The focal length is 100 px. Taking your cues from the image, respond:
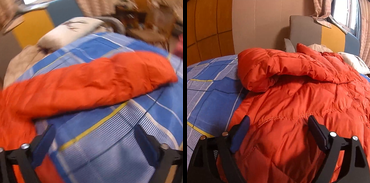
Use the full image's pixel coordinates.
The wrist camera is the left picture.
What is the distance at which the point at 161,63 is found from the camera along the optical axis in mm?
176

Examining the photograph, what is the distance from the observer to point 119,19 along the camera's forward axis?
3.970 feet

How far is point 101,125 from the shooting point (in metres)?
0.157

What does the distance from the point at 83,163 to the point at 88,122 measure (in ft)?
0.223

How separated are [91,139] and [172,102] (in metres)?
0.163

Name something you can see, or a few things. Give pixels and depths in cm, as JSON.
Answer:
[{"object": "sheet", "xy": [111, 152], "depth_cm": 12.7}]

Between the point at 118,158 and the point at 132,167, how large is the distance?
0.083 feet

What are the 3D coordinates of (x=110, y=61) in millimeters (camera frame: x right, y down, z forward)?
(41, -65, 214)

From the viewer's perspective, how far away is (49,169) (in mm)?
118

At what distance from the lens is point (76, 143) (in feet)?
0.479

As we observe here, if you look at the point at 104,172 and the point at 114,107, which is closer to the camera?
the point at 104,172

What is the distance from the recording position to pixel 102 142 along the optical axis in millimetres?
140

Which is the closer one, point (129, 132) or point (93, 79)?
point (129, 132)

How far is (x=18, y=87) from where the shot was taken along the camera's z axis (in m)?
0.258

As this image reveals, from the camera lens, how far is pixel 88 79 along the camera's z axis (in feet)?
0.645

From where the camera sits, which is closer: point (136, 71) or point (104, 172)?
point (104, 172)

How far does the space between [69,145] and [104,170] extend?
68 mm

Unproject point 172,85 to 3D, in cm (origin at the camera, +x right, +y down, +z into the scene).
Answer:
(17.5, -1.6, 16.9)
